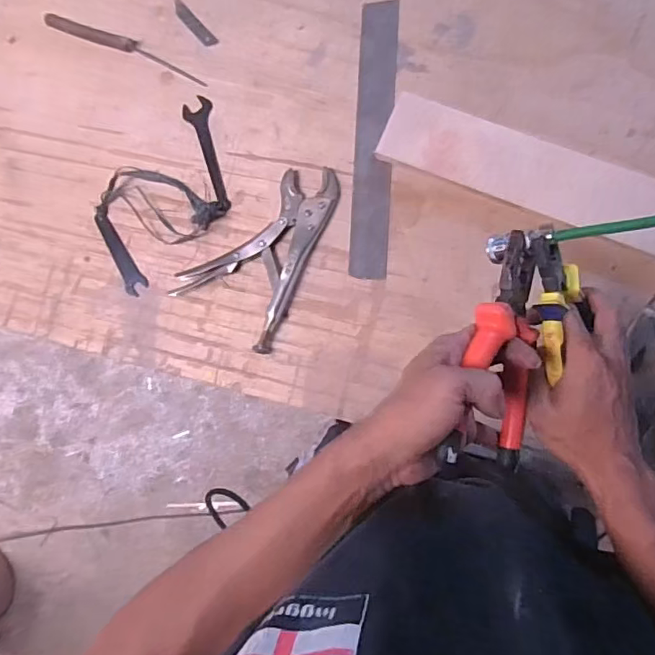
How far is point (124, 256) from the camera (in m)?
0.656
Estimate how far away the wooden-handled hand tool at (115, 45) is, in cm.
68.5
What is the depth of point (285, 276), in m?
0.625
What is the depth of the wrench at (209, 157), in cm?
66.6
